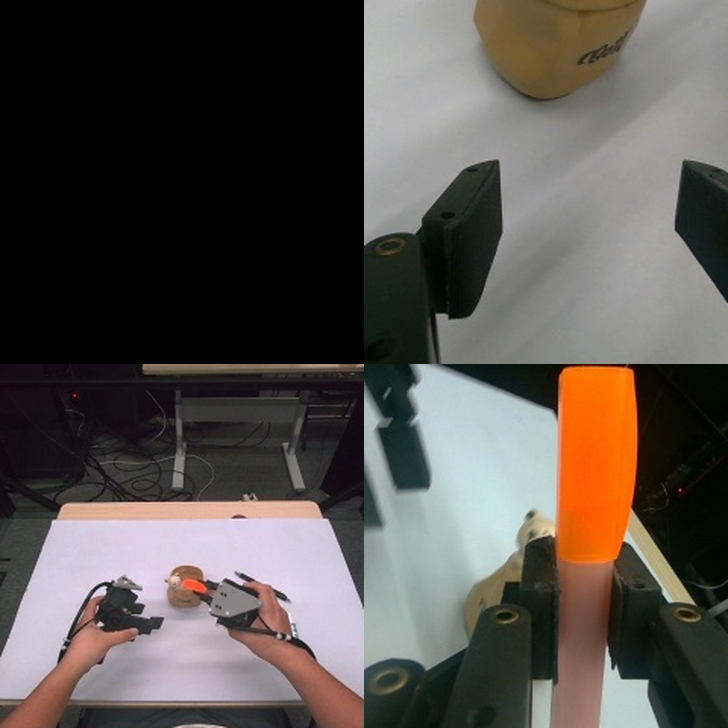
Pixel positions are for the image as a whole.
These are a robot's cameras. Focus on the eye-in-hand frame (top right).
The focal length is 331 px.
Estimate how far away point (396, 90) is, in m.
0.17
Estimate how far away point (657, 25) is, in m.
0.22
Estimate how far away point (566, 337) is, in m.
0.14
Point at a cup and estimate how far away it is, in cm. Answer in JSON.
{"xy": [559, 41], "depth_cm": 13.8}
